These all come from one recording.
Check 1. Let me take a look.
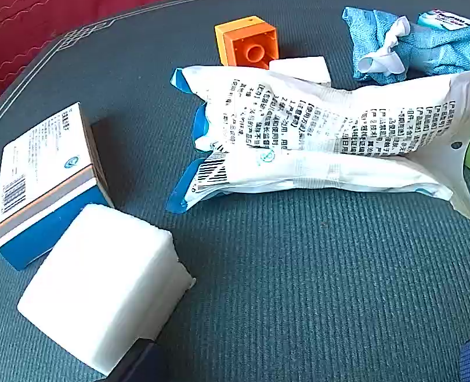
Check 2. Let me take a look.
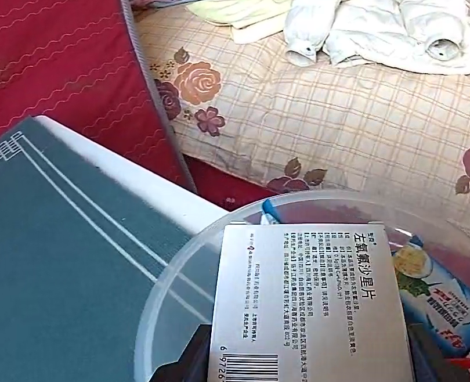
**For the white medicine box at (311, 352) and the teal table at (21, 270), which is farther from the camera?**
the teal table

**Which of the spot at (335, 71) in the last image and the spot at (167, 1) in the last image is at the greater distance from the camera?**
the spot at (167, 1) in the last image

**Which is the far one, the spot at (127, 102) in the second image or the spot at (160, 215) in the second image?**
the spot at (127, 102) in the second image

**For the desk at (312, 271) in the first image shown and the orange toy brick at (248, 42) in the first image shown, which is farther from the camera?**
the orange toy brick

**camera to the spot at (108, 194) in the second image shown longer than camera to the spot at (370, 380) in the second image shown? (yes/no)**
yes

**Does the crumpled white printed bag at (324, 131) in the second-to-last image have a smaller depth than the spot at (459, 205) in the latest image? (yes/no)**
yes

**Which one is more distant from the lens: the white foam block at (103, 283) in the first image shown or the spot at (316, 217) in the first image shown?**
the spot at (316, 217) in the first image shown

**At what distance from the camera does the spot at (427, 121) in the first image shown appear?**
roughly 4 in

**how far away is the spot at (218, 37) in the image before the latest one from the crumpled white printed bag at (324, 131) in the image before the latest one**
roughly 6 in

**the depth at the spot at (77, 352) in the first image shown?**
roughly 4 in

